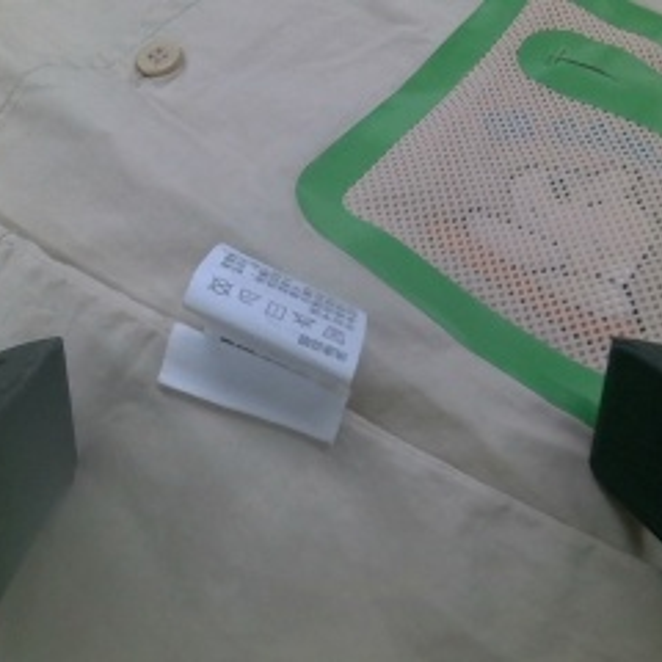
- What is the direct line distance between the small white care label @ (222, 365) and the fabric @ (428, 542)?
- The straight-line distance between the small white care label @ (222, 365) and the fabric @ (428, 542) is 4.2 cm.
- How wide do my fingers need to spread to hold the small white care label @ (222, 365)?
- The width across the small white care label @ (222, 365) works out to 2.3 cm.
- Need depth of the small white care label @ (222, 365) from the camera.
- The depth of the small white care label @ (222, 365) is 10.0 cm.
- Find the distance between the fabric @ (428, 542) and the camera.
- The fabric @ (428, 542) sits 8.7 cm from the camera.
